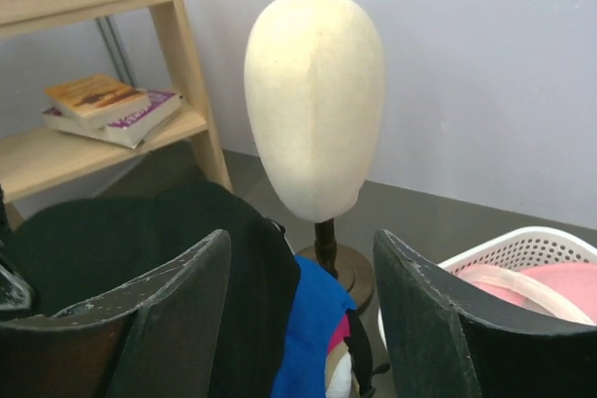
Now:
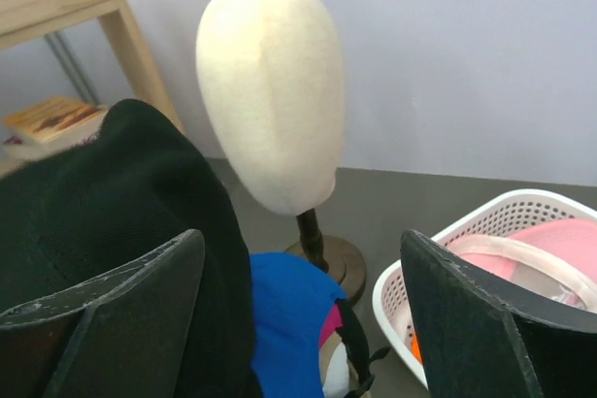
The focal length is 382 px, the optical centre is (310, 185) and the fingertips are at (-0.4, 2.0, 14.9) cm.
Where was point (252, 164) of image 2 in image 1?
[285, 168]
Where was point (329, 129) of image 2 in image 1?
[364, 144]
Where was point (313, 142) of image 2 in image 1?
[346, 154]
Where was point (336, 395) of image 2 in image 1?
out of view
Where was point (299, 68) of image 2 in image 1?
[344, 83]
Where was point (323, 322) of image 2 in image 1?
[333, 330]
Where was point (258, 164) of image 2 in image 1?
[291, 169]
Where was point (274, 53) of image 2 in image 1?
[322, 66]
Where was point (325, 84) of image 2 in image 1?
[366, 101]
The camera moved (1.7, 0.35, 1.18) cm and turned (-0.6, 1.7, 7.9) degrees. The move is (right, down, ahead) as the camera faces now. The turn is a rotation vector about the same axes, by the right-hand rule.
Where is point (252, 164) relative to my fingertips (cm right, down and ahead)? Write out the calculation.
Same point in image 1: (285, 168)
Lens distortion: small
Without the rotation = (285, 168) rotated by (0.6, -1.7, -7.9) degrees = (271, 168)
Parallax in x = 271 − 252 = 19 px
Pixels from centre = 271 − 310 = -39 px
Depth = (focal length × move right − pixels from centre × move ahead) ÷ parallax = (382 × 1.7 − (-39) × 1.18) ÷ 19 = (649.4 − (-46.02)) ÷ 19 = 695.42 ÷ 19 = 36.6 cm
Right of the camera = (x − centre x) × depth ÷ focal length = (252 − 310) × 36.6 ÷ 382 = -5.6 cm
Down from the camera = (y − centre y) × depth ÷ focal length = (164 − 185) × 36.6 ÷ 382 = -2.0 cm
Offset = (right, down, depth) − fingertips = (-5.6, -2.0, 36.6) − (-0.4, 2.0, 14.9) = (-5.2, -4.0, 21.7) cm
Between the fingers? no
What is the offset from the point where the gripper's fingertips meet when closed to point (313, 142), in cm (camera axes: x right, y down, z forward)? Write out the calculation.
Same point in image 1: (346, 154)
Lens distortion: small
Without the rotation = (346, 154) rotated by (0.6, -1.7, -7.9) degrees = (330, 146)
Parallax in x = 330 − 313 = 17 px
Pixels from centre = 330 − 310 = 20 px
Depth = (focal length × move right − pixels from centre × move ahead) ÷ parallax = (382 × 1.7 − 20 × 1.18) ÷ 17 = (649.4 − 23.6) ÷ 17 = 625.8 ÷ 17 = 36.8 cm
Right of the camera = (x − centre x) × depth ÷ focal length = (313 − 310) × 36.8 ÷ 382 = 0.3 cm
Down from the camera = (y − centre y) × depth ÷ focal length = (142 − 185) × 36.8 ÷ 382 = -4.1 cm
Offset = (right, down, depth) − fingertips = (0.3, -4.1, 36.8) − (-0.4, 2.0, 14.9) = (0.7, -6.1, 21.9) cm
Between the fingers? no
